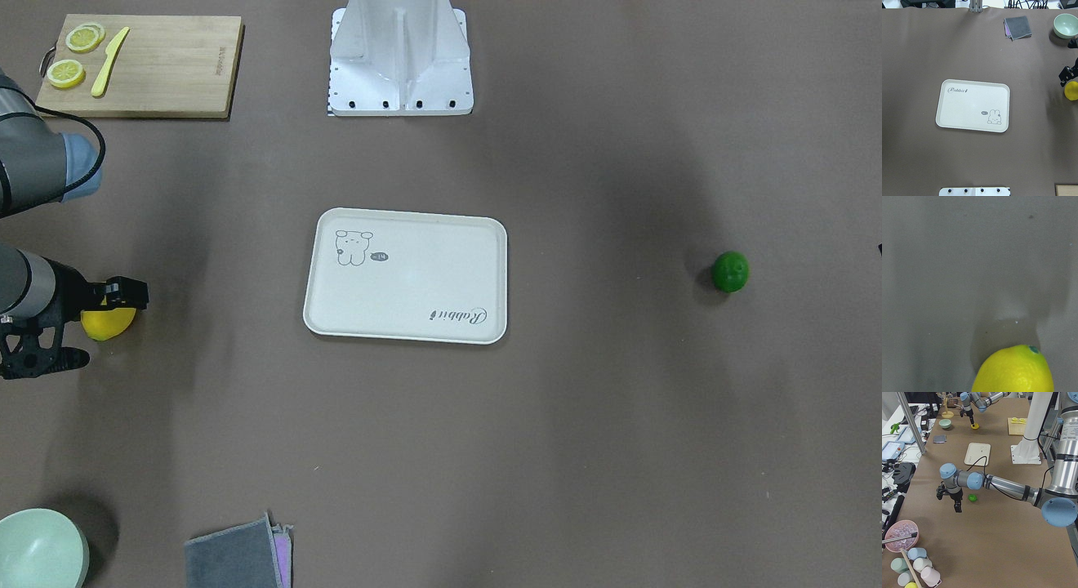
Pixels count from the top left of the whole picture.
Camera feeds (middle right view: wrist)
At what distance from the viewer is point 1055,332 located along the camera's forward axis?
0.186 m

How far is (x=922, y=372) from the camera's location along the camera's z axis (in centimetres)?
20.8

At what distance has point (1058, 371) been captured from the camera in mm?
197

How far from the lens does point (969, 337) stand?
193mm

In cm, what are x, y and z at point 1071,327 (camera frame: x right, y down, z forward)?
(8.7, 3.2, 18.3)

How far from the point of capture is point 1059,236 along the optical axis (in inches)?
6.39

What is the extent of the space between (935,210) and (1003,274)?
82mm

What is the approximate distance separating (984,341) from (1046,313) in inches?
2.60

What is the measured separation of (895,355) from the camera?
0.670ft

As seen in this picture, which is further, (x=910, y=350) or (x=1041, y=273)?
(x=910, y=350)

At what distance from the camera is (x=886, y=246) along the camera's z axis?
0.172 meters

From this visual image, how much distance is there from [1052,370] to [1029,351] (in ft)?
0.196

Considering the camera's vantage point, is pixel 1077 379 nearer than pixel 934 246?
No

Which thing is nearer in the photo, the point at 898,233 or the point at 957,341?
the point at 898,233

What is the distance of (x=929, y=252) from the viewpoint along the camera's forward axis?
172 millimetres

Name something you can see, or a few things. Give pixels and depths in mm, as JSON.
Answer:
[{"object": "lemon", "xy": [1013, 373], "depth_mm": 147}]

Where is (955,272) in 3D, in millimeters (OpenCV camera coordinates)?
(-23, -20, 176)

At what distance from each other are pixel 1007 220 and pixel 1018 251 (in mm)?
28
